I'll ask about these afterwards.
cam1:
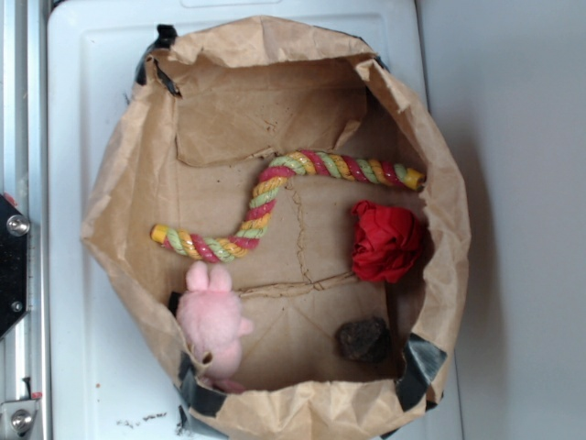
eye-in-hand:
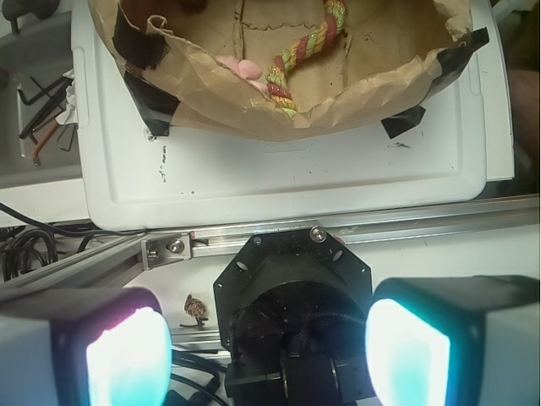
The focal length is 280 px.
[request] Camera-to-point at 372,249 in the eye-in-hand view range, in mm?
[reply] 292
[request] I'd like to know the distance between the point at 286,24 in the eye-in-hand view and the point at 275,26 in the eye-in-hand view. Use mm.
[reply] 10
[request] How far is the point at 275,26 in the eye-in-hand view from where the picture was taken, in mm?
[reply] 250
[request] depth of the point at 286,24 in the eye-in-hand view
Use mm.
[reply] 249
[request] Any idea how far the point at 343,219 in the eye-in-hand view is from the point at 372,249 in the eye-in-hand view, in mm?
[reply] 48
